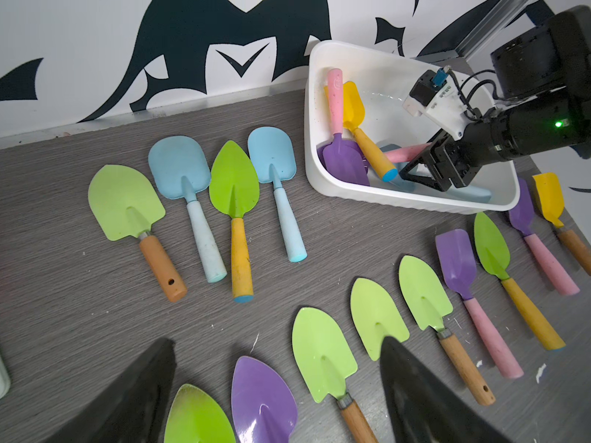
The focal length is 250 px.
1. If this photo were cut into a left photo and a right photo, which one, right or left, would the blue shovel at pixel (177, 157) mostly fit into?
Left.
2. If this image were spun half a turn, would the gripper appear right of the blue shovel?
No.
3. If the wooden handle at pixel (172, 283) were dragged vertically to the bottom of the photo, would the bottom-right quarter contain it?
No.
